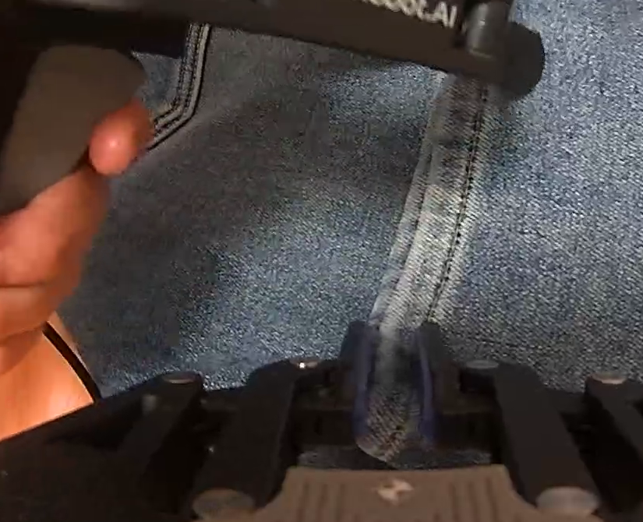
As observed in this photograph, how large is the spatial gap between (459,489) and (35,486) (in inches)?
1.98

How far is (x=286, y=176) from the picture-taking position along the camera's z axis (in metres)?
0.20

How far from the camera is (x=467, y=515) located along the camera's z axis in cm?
5.6

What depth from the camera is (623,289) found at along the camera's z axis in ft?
0.38

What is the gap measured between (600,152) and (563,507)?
0.311 feet

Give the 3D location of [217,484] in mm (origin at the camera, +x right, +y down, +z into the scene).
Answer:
(-13, 26, 64)

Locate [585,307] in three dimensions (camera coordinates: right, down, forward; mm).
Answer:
(58, 11, 119)

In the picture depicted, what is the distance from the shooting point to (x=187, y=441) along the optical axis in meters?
0.08

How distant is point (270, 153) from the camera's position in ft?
0.67

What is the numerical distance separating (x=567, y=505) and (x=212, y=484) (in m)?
0.04

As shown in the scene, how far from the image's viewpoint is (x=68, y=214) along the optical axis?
0.455 feet

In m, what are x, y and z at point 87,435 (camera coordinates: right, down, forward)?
(-0.034, 0.025, 0.076)

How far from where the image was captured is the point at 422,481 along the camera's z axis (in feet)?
0.20

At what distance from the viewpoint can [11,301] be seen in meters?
0.14

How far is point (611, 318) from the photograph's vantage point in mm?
115

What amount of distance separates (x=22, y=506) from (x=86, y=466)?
10 mm
